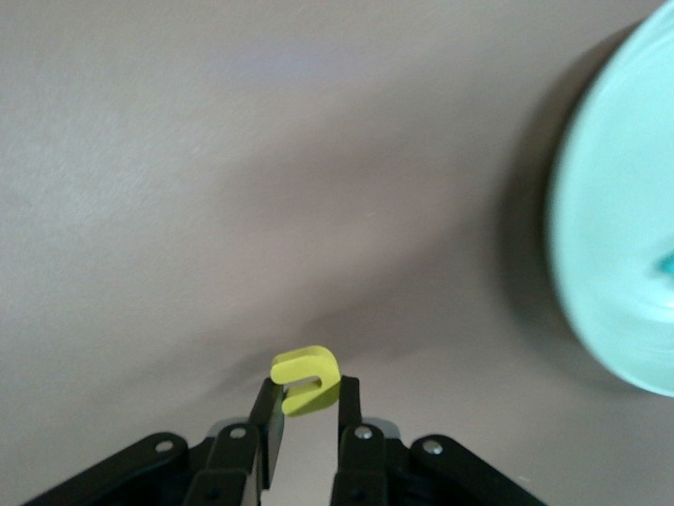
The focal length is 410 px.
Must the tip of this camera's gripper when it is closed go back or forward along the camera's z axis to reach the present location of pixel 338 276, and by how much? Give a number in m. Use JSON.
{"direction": "forward", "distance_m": 0.028}

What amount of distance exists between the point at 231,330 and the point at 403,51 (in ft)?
0.481

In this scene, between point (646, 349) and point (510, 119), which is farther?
point (646, 349)

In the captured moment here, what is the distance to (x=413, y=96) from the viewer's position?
0.177 meters

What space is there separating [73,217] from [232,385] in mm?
104

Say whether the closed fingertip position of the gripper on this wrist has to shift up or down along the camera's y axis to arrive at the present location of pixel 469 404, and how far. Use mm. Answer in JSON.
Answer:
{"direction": "down", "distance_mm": 20}

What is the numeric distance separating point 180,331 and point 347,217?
0.094 metres

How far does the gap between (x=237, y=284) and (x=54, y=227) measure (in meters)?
0.081

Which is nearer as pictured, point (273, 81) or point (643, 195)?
point (273, 81)

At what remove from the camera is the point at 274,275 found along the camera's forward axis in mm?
189

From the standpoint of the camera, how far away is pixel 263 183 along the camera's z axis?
0.179m

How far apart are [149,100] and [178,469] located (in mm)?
138

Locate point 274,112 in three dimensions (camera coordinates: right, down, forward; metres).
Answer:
(-0.028, -0.060, 0.172)

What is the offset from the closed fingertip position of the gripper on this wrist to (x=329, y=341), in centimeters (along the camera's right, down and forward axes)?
(0.6, -1.8, 3.5)

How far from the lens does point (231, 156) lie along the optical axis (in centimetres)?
17.4

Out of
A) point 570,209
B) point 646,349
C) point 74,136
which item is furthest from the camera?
point 646,349

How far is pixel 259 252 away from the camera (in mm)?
185

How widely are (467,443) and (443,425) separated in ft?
0.062

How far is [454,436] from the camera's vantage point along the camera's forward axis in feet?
0.725

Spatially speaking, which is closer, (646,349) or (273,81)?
(273,81)

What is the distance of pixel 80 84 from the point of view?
0.531ft

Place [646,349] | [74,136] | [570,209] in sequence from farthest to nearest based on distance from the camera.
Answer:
[646,349]
[570,209]
[74,136]

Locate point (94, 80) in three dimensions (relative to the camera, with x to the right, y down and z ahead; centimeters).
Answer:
(-9.9, -7.0, 16.2)

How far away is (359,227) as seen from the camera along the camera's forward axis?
188 mm

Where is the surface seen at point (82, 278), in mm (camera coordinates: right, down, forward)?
(-114, 11, 179)

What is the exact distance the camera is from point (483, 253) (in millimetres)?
197

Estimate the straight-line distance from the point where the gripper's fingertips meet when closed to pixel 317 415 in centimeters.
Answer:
5.0
